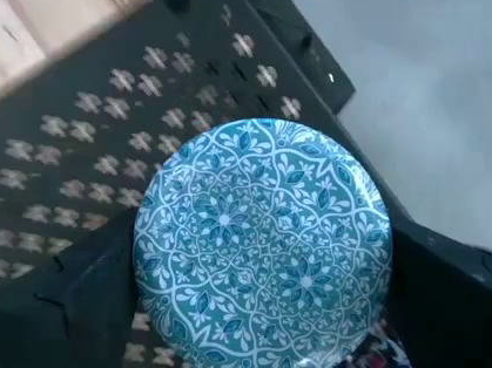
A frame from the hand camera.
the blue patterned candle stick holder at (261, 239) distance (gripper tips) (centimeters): 2
